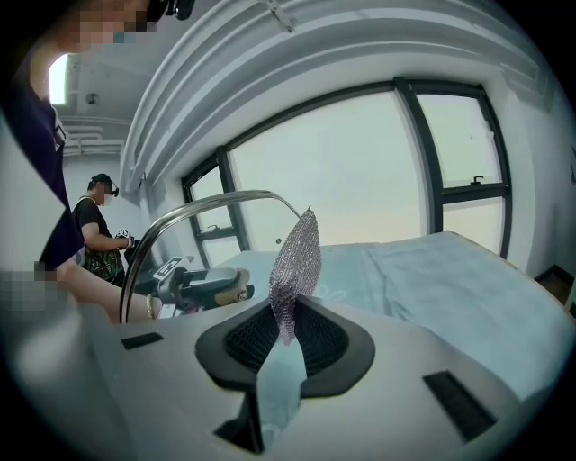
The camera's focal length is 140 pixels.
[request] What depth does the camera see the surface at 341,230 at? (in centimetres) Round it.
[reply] approx. 103 cm
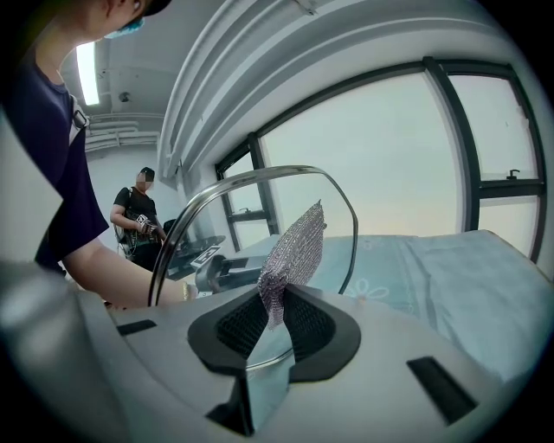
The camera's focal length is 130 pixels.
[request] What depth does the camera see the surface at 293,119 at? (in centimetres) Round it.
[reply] approx. 103 cm
